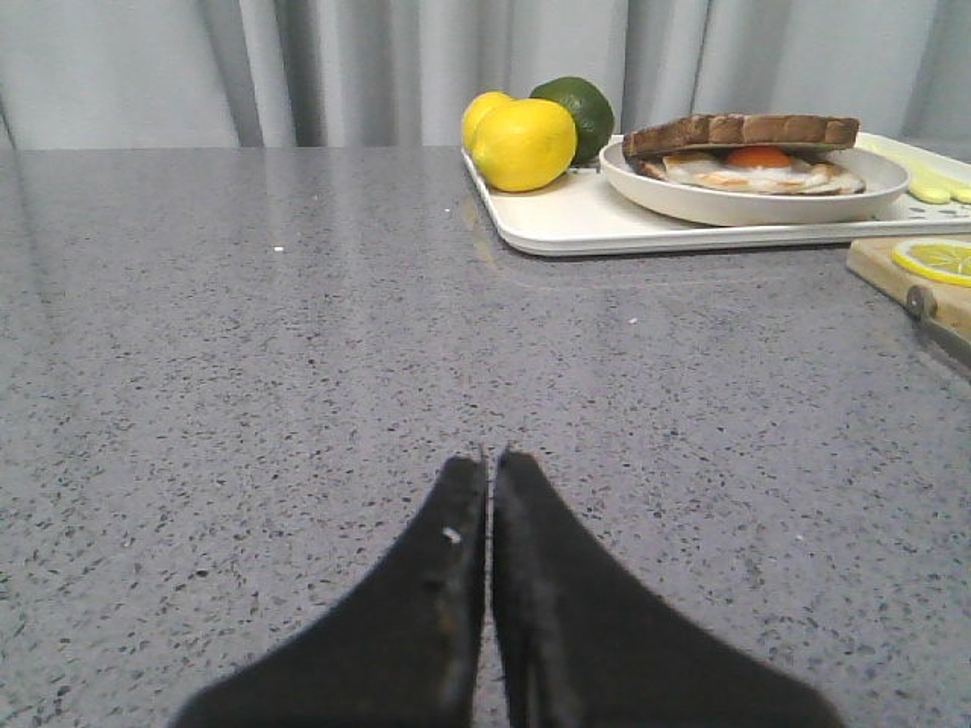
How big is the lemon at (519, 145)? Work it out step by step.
True size: about 7.5 cm
Opposite edges: (472, 145), (575, 145)
Apparent size = 575 - 472 = 103 px
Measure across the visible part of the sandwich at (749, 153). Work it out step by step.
True size: about 14.2 cm
Opposite edges: (624, 151), (824, 155)
Apparent size = sqrt((824 - 624)^2 + (155 - 151)^2) = 200 px
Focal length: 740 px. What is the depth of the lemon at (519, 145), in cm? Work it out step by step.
Distance from the camera = focal length * true size / apparent size = 740 * 7.5 / 103 = 53.9 cm
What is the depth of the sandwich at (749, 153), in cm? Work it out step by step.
Distance from the camera = focal length * true size / apparent size = 740 * 14.2 / 200 = 52.5 cm
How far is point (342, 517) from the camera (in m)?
0.223
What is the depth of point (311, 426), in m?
0.266
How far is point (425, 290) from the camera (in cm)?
38.0
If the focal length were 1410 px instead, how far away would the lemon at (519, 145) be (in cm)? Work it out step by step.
Distance from the camera = focal length * true size / apparent size = 1410 * 7.5 / 103 = 102.7 cm
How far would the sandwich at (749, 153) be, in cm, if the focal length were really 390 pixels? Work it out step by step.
Distance from the camera = focal length * true size / apparent size = 390 * 14.2 / 200 = 27.7 cm
